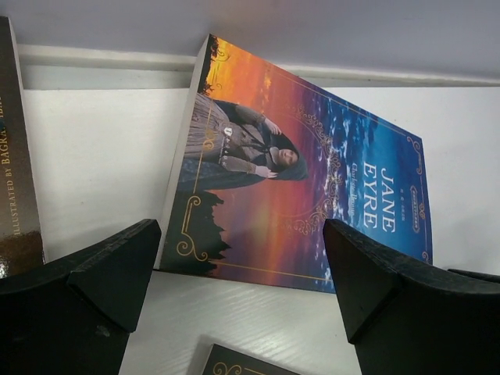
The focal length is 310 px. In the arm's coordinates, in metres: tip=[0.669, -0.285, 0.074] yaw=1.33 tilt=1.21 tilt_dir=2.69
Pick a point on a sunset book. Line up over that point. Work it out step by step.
Sunset book: pixel (278, 156)
Where the gripper would land: (223, 230)
Error right in the picture ~ 0.035 m
Error up in the picture ~ 0.049 m
Picture right, in the arm's axes = (cos(yaw), sin(yaw)) = (cos(1.33), sin(1.33)) = (0.238, 0.971)
Picture up, in the arm's axes = (-sin(yaw), cos(yaw)) = (-0.971, 0.238)
Move = error right * picture right + error up * picture up = 0.035 * (0.238, 0.971) + 0.049 * (-0.971, 0.238) = (-0.039, 0.046) m
New position = tip + move = (0.669, -0.285) + (-0.039, 0.046) = (0.630, -0.239) m
Distance to move = sqrt((-0.039)**2 + 0.046**2) = 0.060 m
Lined up before moving (within 0.02 m)? 0.060 >= 0.02, so no
